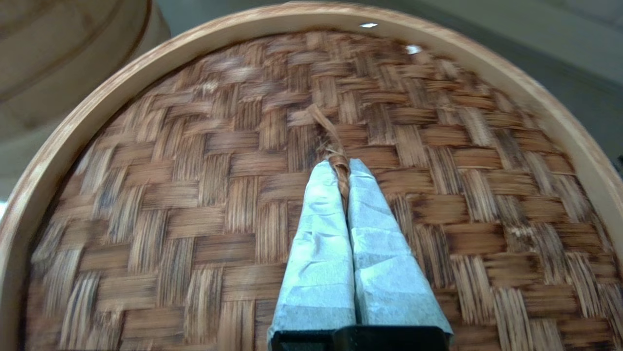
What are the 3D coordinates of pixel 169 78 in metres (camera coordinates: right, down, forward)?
(-0.084, -0.057, 0.183)

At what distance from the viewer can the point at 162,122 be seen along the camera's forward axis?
16.5 centimetres

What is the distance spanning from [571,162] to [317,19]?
16.0 centimetres

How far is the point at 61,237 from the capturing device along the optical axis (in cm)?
13.9

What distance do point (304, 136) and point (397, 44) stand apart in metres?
0.094

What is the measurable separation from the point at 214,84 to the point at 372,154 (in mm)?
99

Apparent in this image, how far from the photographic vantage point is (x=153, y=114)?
0.554 ft

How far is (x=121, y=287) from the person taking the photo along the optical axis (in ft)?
0.421

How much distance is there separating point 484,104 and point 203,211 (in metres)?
0.153

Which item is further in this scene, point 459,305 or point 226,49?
point 226,49

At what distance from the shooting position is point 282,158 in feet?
0.487

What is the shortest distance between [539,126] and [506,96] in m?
0.023

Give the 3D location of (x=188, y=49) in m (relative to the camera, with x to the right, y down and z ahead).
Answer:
(-0.075, -0.076, 0.187)

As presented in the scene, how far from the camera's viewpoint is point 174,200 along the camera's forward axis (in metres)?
0.141

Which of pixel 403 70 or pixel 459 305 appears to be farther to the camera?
pixel 403 70

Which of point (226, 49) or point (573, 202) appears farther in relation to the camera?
point (226, 49)

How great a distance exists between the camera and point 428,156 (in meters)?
0.150

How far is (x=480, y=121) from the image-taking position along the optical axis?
16.1 centimetres

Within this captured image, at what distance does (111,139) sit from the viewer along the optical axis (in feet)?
0.532

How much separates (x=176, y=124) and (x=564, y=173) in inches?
7.52

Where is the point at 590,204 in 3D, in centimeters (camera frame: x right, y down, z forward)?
(12.5, 1.2, 13.9)
